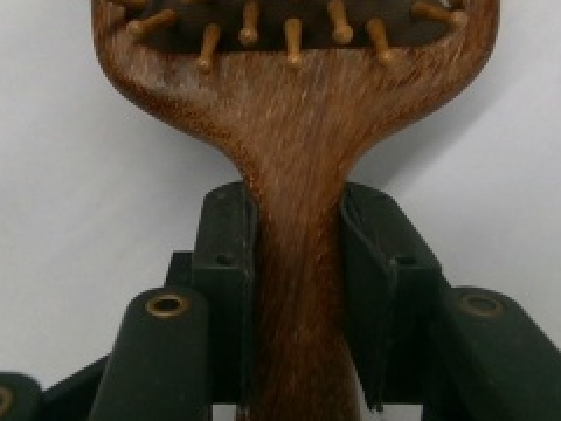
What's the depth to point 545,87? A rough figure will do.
~13 cm
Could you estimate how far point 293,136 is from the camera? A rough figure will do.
~9 cm
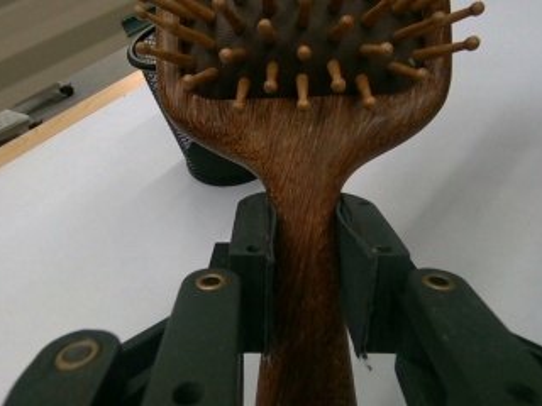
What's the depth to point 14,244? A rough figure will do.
~27 cm
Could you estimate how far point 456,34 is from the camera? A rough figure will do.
~36 cm
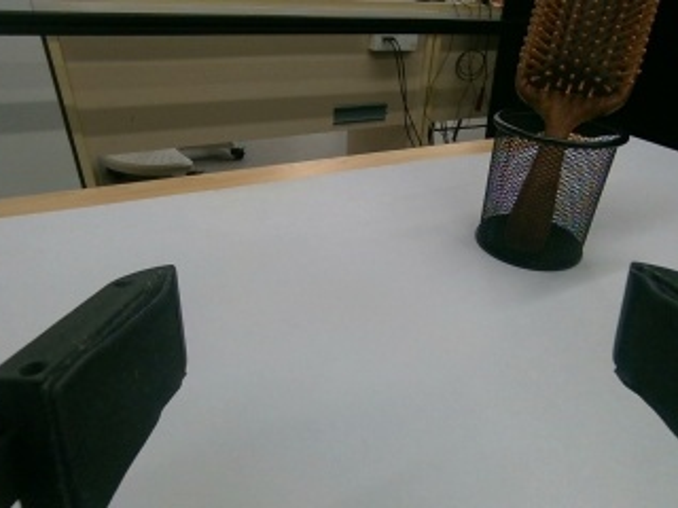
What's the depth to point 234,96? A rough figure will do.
~141 cm
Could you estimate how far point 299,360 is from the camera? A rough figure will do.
~24 cm
